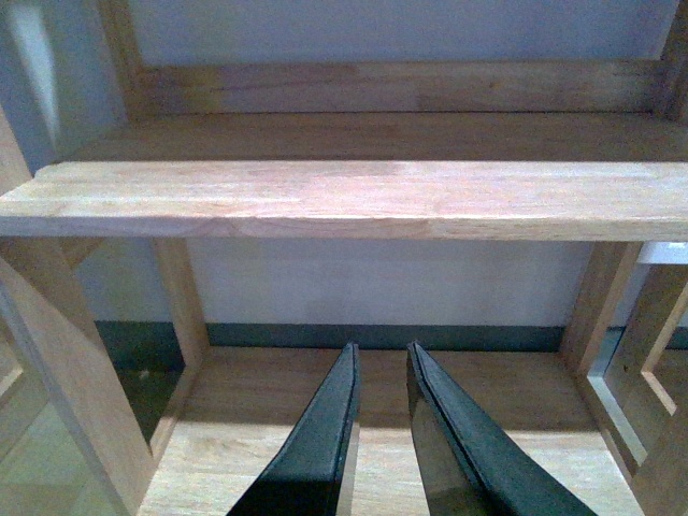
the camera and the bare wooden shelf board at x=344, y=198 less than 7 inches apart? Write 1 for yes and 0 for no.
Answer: 0
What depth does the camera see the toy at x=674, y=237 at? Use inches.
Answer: not visible
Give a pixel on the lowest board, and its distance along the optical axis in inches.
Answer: x=259, y=431, 24.6 inches
